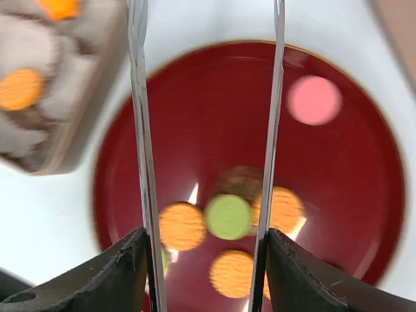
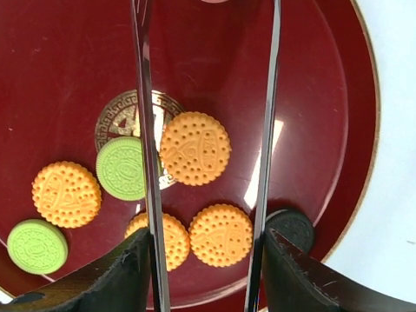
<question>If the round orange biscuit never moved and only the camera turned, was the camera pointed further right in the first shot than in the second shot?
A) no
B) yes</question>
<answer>A) no</answer>
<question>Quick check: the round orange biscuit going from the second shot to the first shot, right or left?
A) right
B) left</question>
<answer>A) right</answer>
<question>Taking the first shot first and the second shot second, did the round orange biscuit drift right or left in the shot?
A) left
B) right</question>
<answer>A) left</answer>
